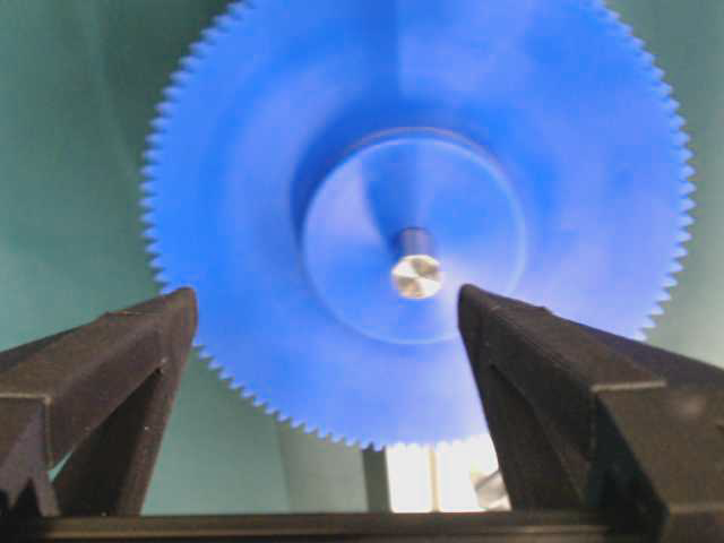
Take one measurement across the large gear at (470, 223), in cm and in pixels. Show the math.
True span ≈ 15.0 cm
Opposite edges: (147, 223), (689, 223)
Span in pixels = 689 - 147 = 542 px
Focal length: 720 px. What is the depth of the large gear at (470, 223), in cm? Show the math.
Depth = focal length · true span / span in pixels = 720 · 15.0 / 542 = 19.9 cm
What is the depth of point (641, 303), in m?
0.206
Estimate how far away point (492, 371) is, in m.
0.143
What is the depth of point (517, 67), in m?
0.179
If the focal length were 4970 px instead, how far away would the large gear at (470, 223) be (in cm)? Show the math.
Depth = focal length · true span / span in pixels = 4970 · 15.0 / 542 = 137.5 cm
